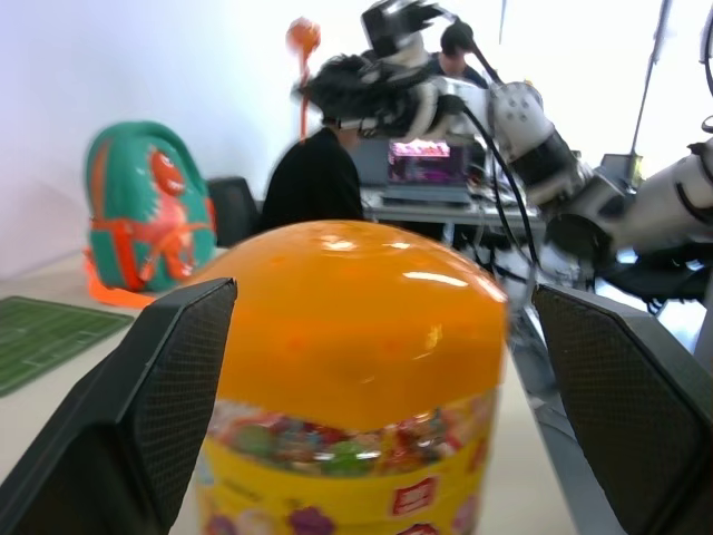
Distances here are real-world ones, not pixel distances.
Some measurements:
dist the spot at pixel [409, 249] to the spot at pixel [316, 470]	0.09 m.
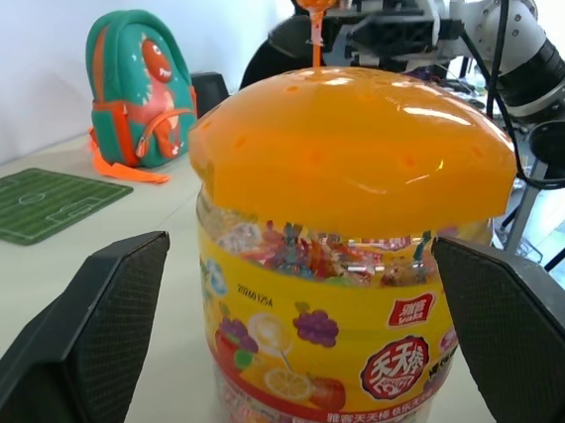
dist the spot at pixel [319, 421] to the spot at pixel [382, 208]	0.10 m.
